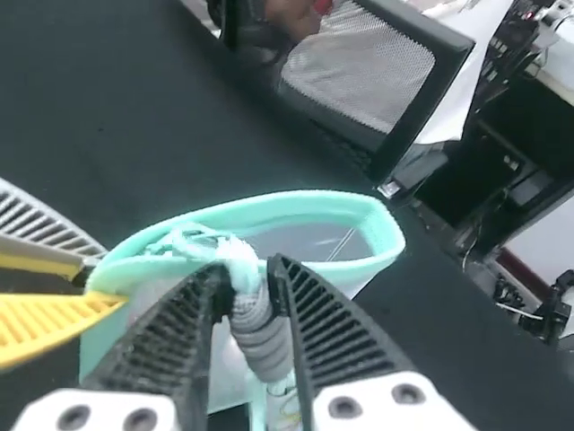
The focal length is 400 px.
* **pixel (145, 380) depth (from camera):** 82 mm
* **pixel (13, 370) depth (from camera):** 262 mm
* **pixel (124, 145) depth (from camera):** 399 mm
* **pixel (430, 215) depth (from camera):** 1425 mm
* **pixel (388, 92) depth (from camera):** 547 mm
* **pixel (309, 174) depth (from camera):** 472 mm
